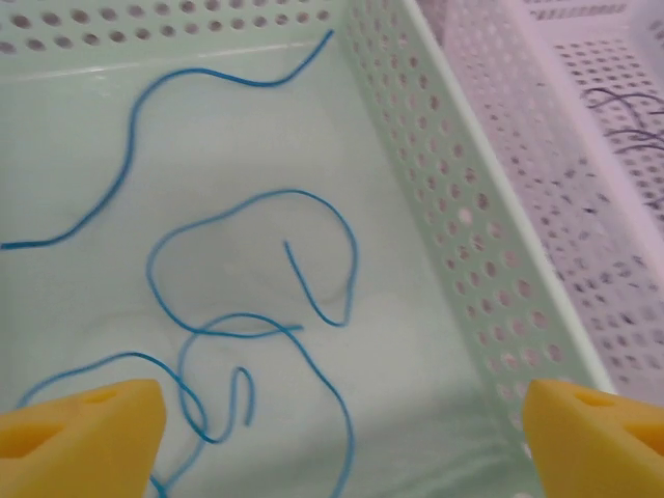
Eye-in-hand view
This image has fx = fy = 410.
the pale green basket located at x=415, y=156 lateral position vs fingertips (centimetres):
right by 4.2
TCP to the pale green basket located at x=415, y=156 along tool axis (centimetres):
17.0
